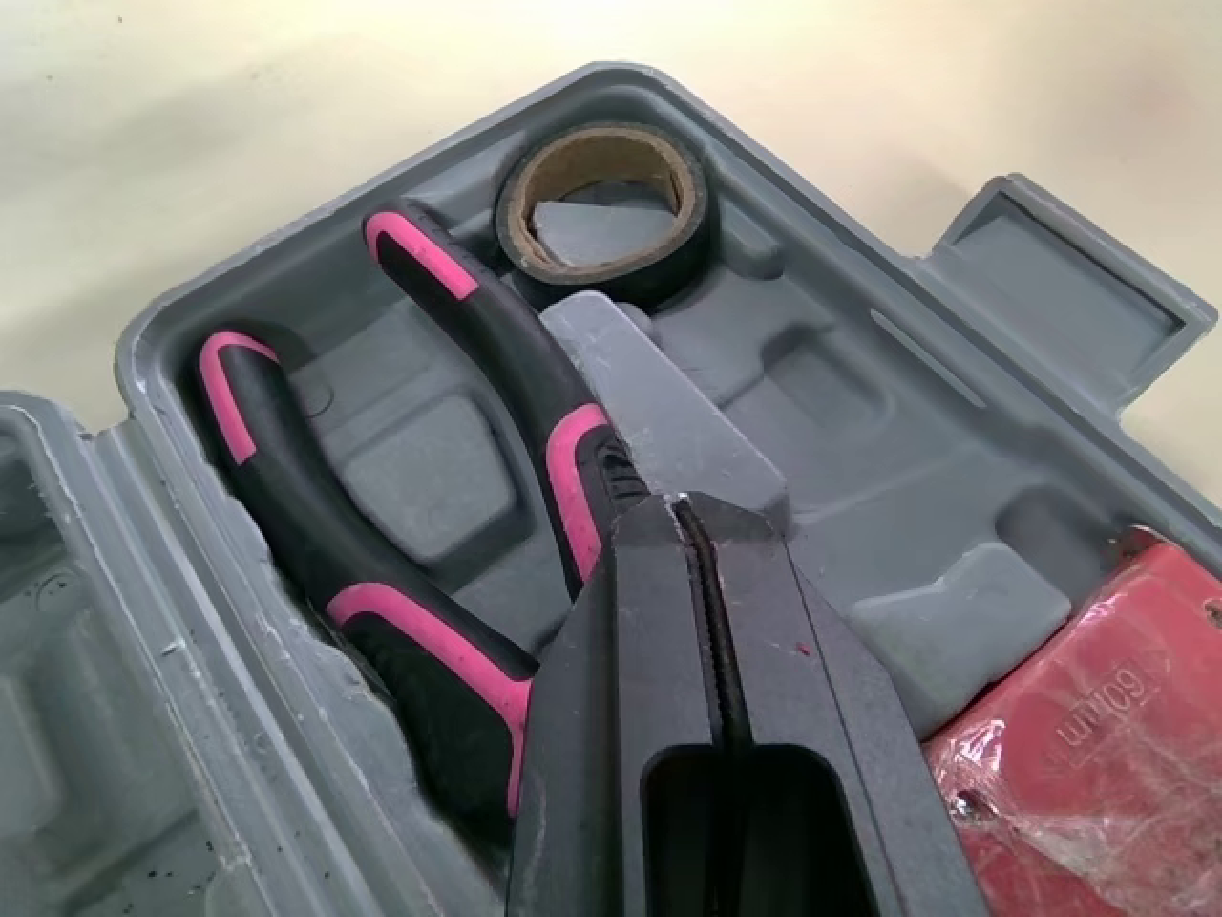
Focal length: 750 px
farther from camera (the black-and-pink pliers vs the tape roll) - The tape roll.
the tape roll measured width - 41 mm.
